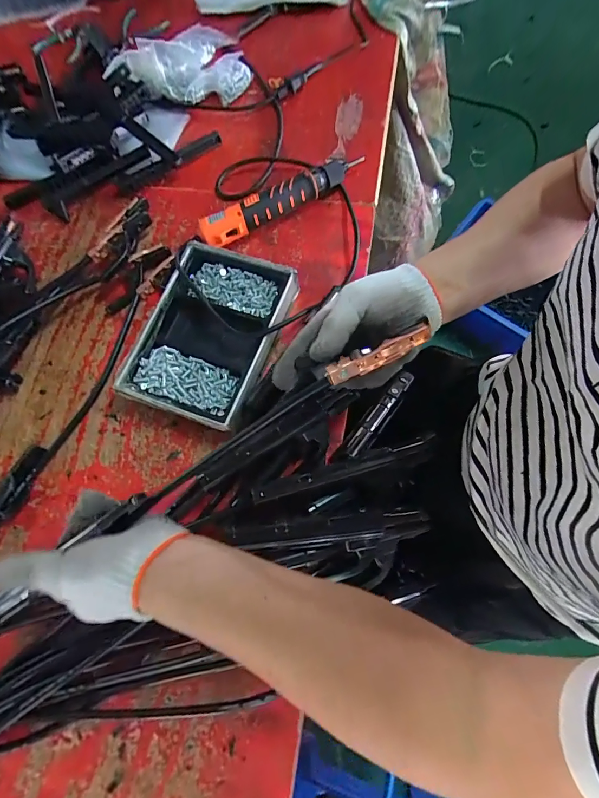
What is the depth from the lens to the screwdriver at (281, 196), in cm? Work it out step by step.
Opposite edges: (202, 238), (365, 158)
Physical span across the line of sight: about 25.9 cm
Apparent span = sqrt((365 - 202)^2 + (238 - 158)^2) = 182 px
Focal length: about 400 px
Depth = focal length * physical span / apparent span = 400 * 25.9 / 182 = 56.9 cm
